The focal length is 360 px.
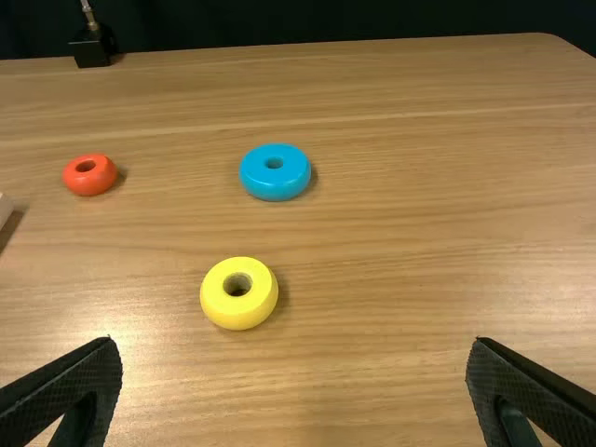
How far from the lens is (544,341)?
216 mm

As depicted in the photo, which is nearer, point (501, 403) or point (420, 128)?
point (501, 403)

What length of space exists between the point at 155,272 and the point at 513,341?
0.238 m

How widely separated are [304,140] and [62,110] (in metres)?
0.298

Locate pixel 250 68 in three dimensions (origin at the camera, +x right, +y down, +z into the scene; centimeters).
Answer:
(-5.8, -21.7, 49.8)

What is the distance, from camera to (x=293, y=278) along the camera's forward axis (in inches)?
9.93

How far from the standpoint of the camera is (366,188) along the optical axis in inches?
12.49

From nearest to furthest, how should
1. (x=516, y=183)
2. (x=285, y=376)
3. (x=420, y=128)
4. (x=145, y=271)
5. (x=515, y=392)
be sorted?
(x=515, y=392) → (x=285, y=376) → (x=145, y=271) → (x=516, y=183) → (x=420, y=128)

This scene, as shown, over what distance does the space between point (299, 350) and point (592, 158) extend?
13.36 inches

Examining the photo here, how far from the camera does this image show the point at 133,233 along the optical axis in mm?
286

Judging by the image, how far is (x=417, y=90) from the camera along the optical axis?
0.443 metres

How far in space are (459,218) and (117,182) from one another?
0.300m

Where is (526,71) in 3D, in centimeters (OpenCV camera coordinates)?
(31.4, -20.6, 47.8)

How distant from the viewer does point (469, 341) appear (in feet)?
0.713

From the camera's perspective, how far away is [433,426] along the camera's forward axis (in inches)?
7.28

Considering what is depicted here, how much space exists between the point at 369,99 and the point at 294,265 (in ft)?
0.866

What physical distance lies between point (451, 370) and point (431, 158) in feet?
0.680

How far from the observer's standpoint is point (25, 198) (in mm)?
318

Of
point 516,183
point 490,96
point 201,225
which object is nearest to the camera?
point 201,225

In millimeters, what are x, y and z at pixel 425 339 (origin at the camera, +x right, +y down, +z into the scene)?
(81, 70, 219)

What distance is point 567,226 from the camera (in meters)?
0.281

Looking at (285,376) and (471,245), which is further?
(471,245)

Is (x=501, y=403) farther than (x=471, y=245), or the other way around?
(x=471, y=245)
